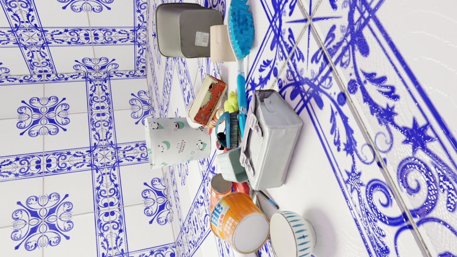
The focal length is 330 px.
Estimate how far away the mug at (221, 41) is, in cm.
99.5
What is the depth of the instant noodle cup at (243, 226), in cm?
91.0
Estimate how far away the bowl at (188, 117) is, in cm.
132.5
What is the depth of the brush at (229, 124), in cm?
103.0
